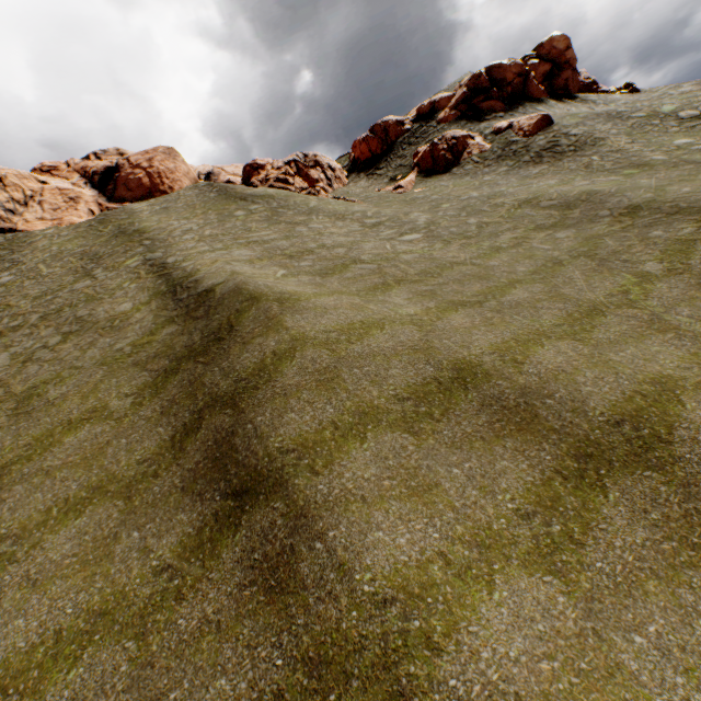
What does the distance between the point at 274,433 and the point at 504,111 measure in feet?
141

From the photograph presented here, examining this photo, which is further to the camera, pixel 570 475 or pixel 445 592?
pixel 570 475

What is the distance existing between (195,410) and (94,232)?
25758 mm

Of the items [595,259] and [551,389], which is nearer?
[551,389]

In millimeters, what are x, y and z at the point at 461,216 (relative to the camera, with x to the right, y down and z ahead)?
(7325, -8841, 23094)

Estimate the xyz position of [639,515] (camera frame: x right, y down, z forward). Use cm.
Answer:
(510, 291, 620)

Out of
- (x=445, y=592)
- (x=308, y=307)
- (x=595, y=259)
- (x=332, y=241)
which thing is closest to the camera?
(x=445, y=592)

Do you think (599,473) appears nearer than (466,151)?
Yes

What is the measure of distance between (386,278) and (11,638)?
1458 centimetres

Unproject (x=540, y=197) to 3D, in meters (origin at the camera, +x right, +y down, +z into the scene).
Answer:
(11.82, -9.50, 21.80)

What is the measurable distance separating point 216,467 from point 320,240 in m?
16.0

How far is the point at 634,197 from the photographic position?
17.9m

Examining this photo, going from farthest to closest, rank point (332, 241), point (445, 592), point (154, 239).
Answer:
point (154, 239) → point (332, 241) → point (445, 592)

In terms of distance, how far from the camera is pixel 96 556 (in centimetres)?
718

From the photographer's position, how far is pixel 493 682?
4.40 meters

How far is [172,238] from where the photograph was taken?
22906mm

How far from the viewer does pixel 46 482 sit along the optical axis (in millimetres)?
8992

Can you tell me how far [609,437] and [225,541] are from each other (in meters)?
7.97

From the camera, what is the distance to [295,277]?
622 inches

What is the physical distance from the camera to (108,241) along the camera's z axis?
24.7 metres

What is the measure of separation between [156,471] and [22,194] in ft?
130

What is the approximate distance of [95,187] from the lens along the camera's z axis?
36.3 metres

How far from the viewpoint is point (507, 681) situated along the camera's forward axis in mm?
4414
